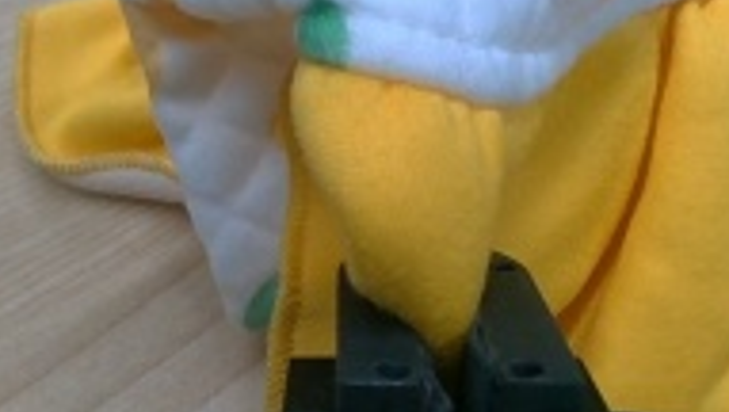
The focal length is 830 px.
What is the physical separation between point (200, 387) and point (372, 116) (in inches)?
2.79

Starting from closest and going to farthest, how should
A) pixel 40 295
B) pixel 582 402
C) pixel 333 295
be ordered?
pixel 582 402 → pixel 333 295 → pixel 40 295

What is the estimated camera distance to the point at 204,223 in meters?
0.12

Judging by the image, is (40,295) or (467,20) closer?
(467,20)

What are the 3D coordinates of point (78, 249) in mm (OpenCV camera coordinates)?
(-52, 8, 149)

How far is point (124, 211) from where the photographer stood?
15.5 cm

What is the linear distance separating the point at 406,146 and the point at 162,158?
80mm

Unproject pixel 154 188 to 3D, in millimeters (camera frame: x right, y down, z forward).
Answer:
(-39, -3, 153)

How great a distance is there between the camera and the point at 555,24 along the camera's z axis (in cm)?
8.9

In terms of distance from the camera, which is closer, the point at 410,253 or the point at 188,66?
the point at 410,253

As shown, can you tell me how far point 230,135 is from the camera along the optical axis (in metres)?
0.11

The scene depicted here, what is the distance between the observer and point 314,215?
98mm

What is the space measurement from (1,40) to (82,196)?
1.89 inches

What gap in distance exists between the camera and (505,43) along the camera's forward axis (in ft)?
0.28

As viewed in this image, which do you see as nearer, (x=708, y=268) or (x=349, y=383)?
(x=349, y=383)

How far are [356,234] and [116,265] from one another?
0.08 m

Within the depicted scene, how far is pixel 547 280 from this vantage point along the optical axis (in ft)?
0.38

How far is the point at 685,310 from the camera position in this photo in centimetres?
11.2

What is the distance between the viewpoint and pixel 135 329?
5.53 inches

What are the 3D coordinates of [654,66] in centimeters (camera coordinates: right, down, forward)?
(3.7, -1.8, 10.8)

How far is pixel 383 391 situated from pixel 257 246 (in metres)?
0.04

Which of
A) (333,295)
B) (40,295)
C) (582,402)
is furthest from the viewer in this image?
(40,295)

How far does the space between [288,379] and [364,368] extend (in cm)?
1.3
